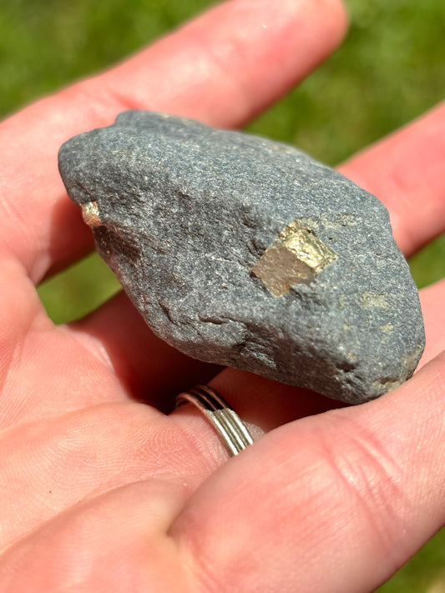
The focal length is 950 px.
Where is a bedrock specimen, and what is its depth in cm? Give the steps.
Position in the image: (250, 253)
Opposite edges: (69, 141), (417, 359)
Span in the image = sqrt((417 - 69)^2 + (359 - 141)^2) = 411 px
Physical span: about 7.0 cm
Depth = focal length * physical span / span in the image = 950 * 7.0 / 411 = 16.2 cm
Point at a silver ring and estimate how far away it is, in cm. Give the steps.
Position in the image: (219, 416)
Opposite edges: (191, 389), (247, 445)
Span in the image = sqrt((247 - 191)^2 + (445 - 389)^2) = 79 px
Physical span: about 1.4 cm
Depth = focal length * physical span / span in the image = 950 * 1.4 / 79 = 16.8 cm
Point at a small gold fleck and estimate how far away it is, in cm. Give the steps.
Position in the image: (292, 258)
Opposite edges: (261, 280), (321, 240)
Span in the image = sqrt((321 - 261)^2 + (280 - 240)^2) = 72 px
Physical span: about 1.2 cm
Depth = focal length * physical span / span in the image = 950 * 1.2 / 72 = 15.8 cm
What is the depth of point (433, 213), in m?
0.206
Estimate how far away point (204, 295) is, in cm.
16.2
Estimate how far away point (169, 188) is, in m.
0.164
